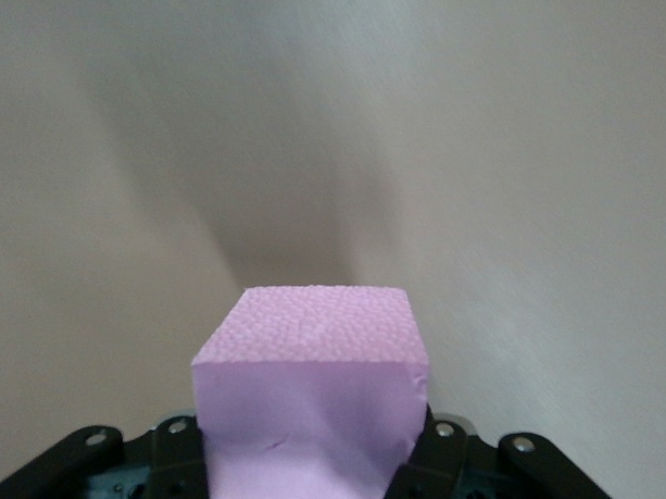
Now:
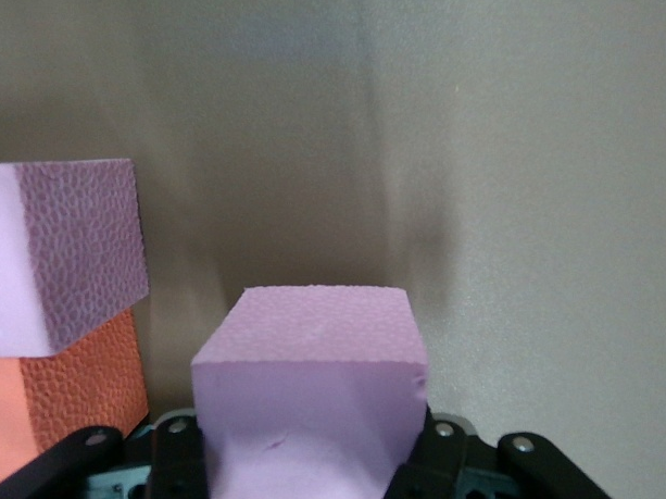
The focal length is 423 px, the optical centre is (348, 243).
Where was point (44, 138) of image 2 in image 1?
out of view
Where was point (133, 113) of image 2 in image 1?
out of view
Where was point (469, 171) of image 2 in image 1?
out of view
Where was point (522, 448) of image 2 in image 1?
on the gripper
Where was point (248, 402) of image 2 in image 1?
moved
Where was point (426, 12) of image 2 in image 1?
hidden
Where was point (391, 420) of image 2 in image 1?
moved
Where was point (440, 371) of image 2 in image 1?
out of view
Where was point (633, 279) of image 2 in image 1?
out of view
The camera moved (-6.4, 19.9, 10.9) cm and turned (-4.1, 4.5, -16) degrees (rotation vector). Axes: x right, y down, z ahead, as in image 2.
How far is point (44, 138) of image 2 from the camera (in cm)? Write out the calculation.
In image 1: out of view, so can't triangulate
Estimated depth ~ 17.4 cm
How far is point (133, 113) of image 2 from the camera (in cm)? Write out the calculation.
In image 1: out of view, so can't triangulate
Estimated depth ~ 16.9 cm
